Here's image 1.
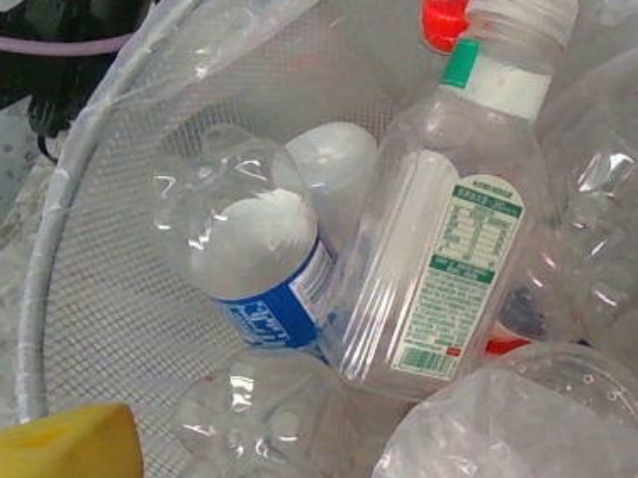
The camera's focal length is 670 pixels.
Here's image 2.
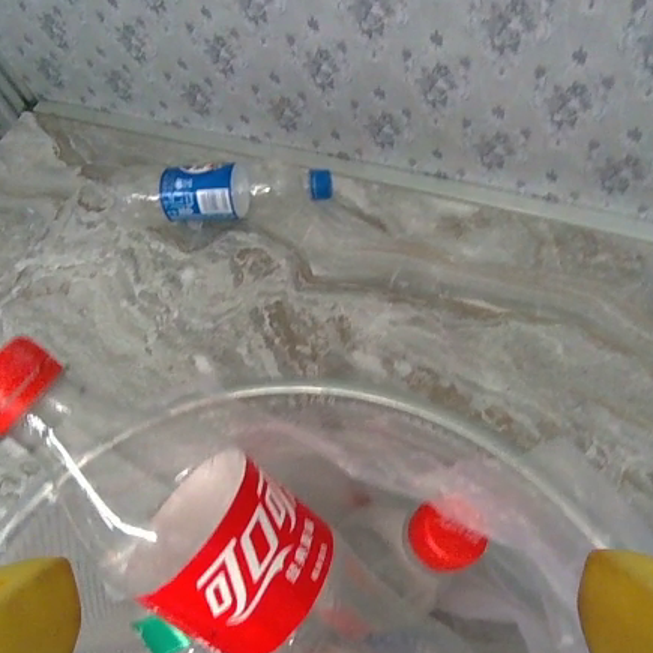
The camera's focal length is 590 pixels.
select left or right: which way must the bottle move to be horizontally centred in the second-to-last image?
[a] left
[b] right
a

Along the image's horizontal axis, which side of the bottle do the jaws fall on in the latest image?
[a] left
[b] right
b

